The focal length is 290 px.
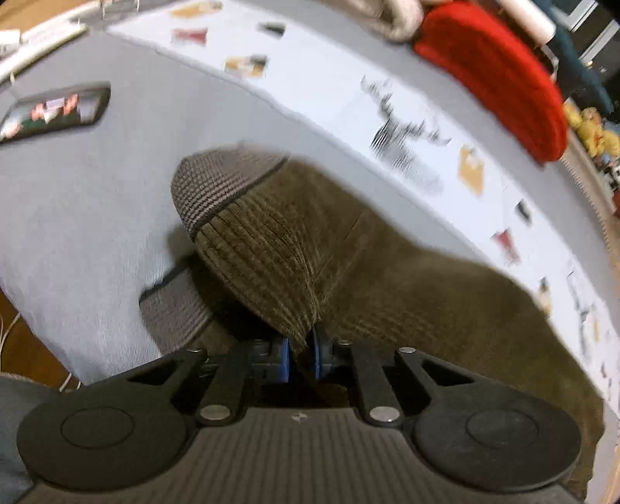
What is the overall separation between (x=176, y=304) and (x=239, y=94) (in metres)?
0.271

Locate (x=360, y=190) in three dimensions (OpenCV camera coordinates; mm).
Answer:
(64, -75, 305)

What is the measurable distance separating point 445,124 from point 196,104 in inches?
17.59

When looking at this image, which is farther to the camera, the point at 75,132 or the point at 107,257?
the point at 75,132

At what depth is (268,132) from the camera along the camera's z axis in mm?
296

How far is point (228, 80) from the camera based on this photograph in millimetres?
315

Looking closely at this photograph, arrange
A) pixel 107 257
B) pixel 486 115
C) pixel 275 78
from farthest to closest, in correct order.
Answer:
pixel 486 115
pixel 275 78
pixel 107 257

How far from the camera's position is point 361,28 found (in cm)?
58.0

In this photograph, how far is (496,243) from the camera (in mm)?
369

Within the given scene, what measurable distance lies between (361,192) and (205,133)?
178mm

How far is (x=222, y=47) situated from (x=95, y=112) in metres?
0.226

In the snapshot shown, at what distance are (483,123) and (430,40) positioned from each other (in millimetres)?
288

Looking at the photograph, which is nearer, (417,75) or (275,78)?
(275,78)

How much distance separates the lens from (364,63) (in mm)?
464

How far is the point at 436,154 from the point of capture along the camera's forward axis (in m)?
0.399

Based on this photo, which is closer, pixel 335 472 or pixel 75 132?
pixel 335 472

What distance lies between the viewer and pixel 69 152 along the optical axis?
21.0 cm

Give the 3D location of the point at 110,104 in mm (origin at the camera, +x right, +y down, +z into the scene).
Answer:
(-224, -181, 247)

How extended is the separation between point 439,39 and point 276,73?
22.83 inches

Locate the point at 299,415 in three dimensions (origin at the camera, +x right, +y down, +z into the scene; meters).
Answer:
(0.000, 0.037, 0.061)

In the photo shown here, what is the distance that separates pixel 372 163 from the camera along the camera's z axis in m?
0.332

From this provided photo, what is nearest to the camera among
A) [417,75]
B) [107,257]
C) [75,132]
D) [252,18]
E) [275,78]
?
[107,257]

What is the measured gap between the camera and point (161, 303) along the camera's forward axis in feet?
0.530
